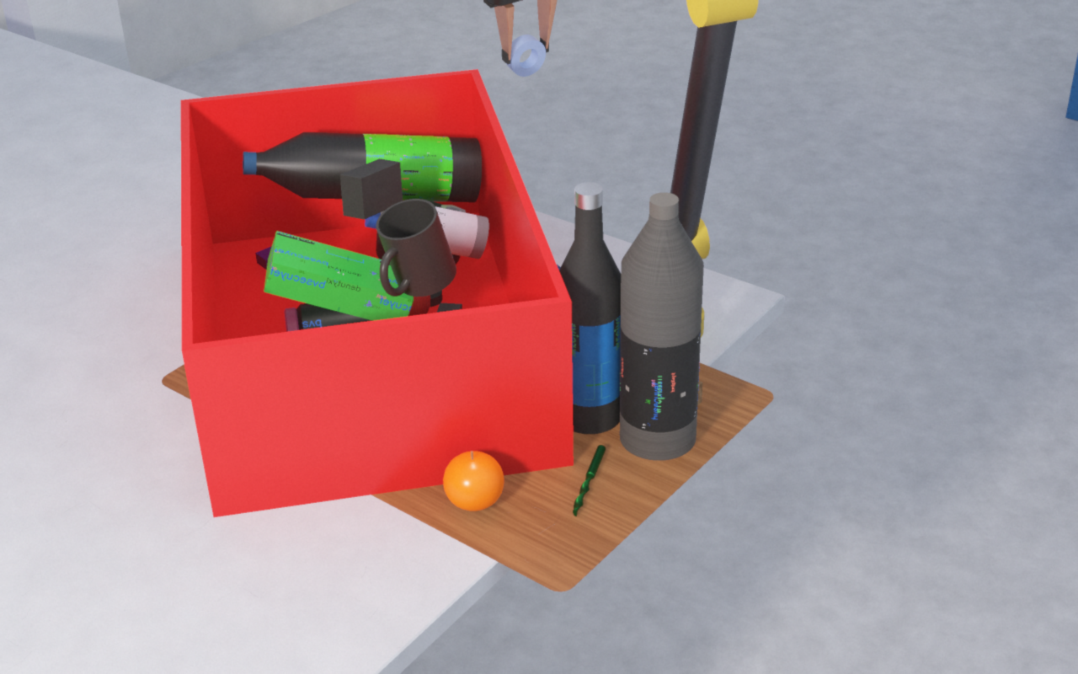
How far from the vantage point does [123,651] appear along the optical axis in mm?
1474

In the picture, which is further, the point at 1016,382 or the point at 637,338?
the point at 1016,382

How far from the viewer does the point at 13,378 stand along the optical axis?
1861 millimetres

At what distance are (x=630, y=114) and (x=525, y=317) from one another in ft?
9.515

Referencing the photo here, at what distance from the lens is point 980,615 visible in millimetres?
2684

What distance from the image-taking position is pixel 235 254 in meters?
2.089

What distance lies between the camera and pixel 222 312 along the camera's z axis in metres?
1.969

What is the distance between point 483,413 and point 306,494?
0.214 m

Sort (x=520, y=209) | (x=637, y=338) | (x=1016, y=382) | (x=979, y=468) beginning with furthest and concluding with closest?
(x=1016, y=382) > (x=979, y=468) > (x=520, y=209) > (x=637, y=338)

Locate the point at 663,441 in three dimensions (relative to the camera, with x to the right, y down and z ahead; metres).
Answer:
(0.139, 0.117, 1.684)

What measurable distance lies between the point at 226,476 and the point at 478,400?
28.0cm

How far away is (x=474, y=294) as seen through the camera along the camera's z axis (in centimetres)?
199.0

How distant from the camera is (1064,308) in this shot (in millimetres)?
3491

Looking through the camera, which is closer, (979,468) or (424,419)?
(424,419)

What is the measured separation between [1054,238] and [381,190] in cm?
241.1

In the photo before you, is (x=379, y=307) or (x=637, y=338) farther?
(x=379, y=307)

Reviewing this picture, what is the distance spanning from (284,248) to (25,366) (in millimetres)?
382

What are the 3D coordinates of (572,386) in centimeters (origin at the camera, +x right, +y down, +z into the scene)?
(3.6, 5.3, 163.3)

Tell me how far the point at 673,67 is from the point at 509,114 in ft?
1.913

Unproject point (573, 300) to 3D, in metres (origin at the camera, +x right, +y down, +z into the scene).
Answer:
(0.038, -0.040, 1.643)

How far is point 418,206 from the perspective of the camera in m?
1.770

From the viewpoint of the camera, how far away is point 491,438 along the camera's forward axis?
165.1 centimetres

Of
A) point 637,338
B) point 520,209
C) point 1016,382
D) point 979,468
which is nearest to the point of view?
point 637,338
